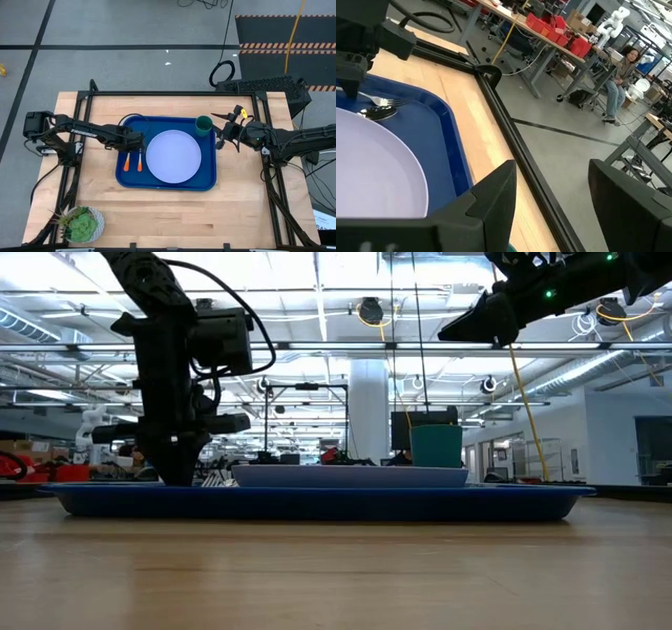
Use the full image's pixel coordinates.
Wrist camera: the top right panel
| sensor-to-dark frame rail at 511,134 distance (metres) | 0.5 |
| depth to point 550,77 (metres) | 4.5 |
| point-to-point distance point 567,208–the dark frame rail at 511,134 (metres) | 1.6 |
